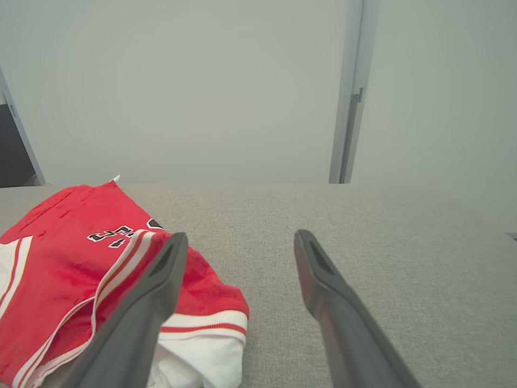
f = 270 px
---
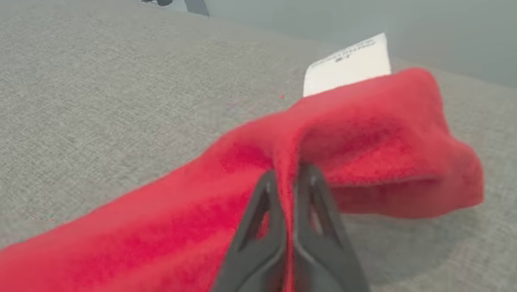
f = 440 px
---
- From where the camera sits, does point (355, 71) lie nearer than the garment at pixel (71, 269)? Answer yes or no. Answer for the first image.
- No.
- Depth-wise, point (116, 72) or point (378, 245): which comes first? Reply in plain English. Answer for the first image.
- Measured from the camera, the closer of point (116, 72) and point (378, 245) is point (378, 245).
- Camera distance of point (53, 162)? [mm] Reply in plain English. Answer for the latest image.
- Point (53, 162) has a depth from the camera of 226 millimetres.
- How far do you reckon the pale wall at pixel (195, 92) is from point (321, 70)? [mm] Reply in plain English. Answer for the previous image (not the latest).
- The segment joining the pale wall at pixel (195, 92) and point (321, 70) has a length of 336 millimetres.
